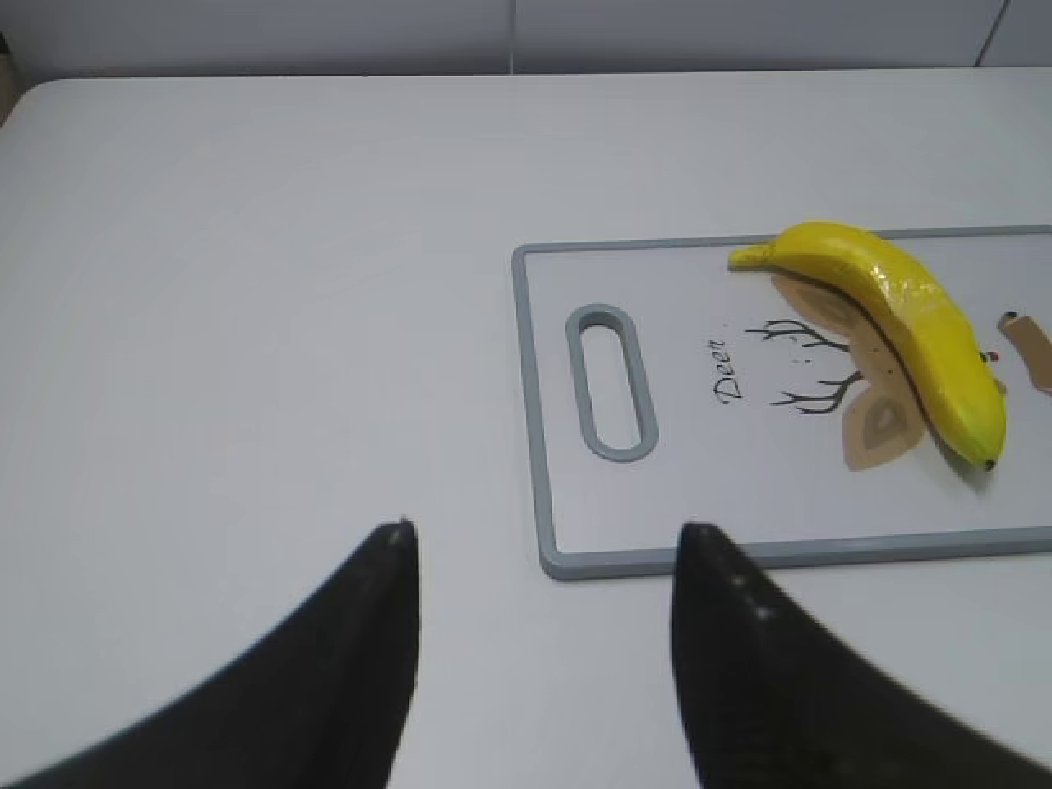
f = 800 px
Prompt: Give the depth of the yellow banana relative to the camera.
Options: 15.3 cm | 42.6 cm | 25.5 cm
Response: 42.6 cm

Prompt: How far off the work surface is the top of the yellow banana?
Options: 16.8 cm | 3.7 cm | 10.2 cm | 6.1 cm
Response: 3.7 cm

